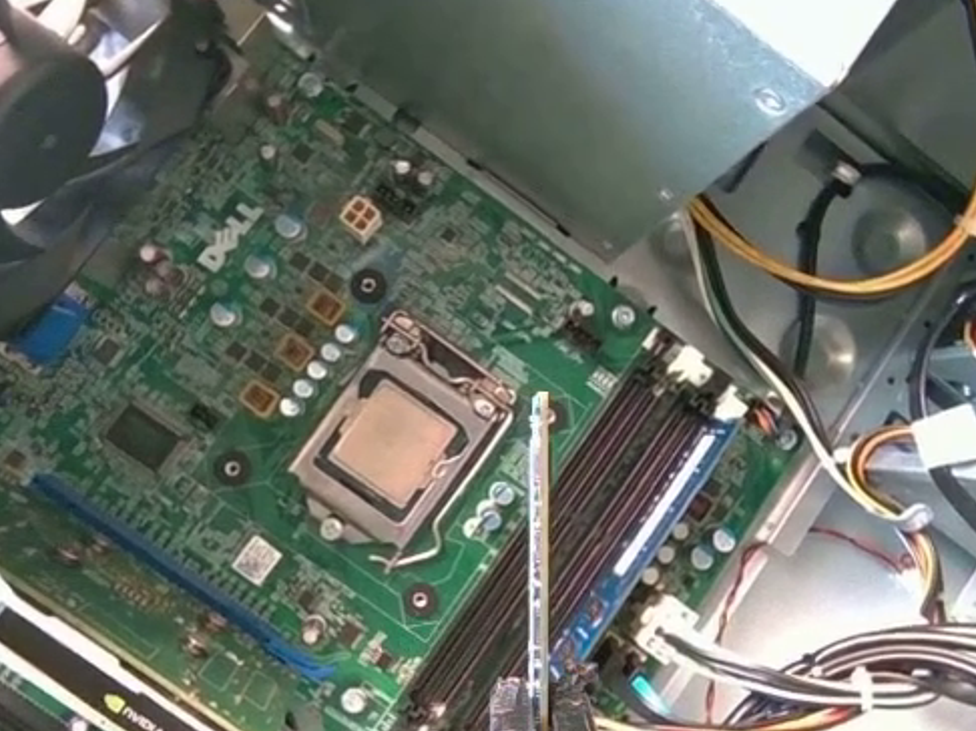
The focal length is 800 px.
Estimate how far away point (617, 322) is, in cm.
27.7
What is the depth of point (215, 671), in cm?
20.8
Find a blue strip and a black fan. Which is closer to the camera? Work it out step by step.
Blue strip: at (49, 486), depth ≈ 24.4 cm
Black fan: at (1, 101), depth ≈ 14.8 cm
Comparison: 14.8 < 24.4
Answer: black fan
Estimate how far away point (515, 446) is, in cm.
27.2
